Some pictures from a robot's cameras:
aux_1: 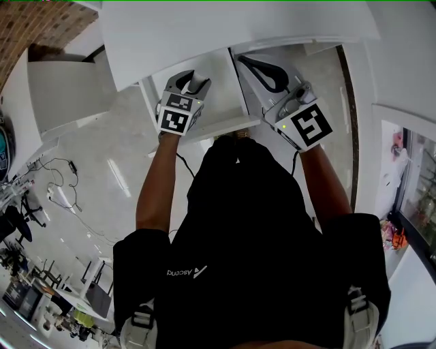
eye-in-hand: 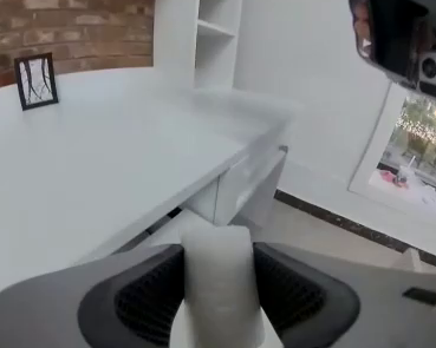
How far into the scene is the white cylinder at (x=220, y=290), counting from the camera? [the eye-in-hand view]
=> approx. 92 millimeters
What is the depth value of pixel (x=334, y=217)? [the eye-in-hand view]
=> approx. 860 millimeters
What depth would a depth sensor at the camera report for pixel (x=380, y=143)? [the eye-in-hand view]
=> approx. 612 millimeters
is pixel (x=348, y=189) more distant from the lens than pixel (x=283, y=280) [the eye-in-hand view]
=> yes
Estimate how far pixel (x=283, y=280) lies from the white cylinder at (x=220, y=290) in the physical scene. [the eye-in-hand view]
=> approx. 36 millimeters
